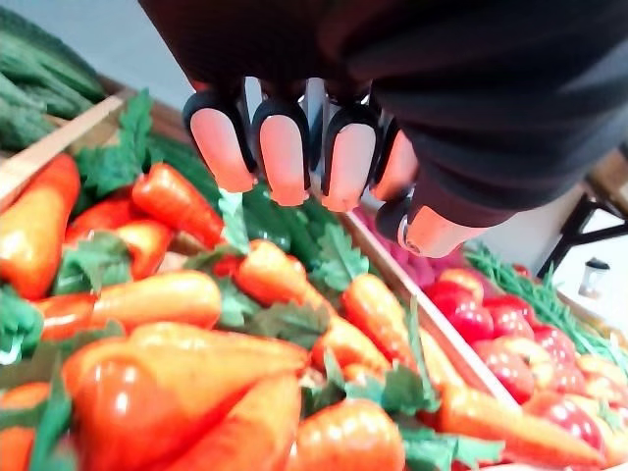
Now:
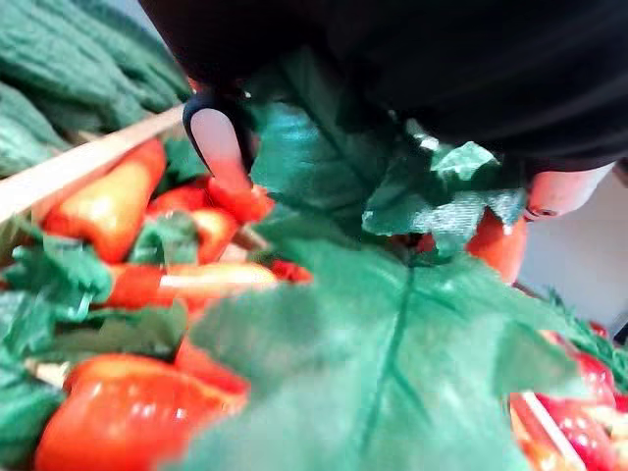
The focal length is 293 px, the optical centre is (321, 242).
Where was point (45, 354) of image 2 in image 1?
out of view
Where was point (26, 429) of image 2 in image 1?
out of view
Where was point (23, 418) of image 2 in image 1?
out of view
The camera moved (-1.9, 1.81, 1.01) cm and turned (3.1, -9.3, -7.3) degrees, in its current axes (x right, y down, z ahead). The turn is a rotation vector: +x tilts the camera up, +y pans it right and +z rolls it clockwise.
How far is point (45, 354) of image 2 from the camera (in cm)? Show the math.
Match in image 1: out of view, so can't triangulate
Estimated depth ≈ 8.5 cm
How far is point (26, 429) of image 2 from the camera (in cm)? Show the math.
Match in image 1: out of view, so can't triangulate
Estimated depth ≈ 6.6 cm
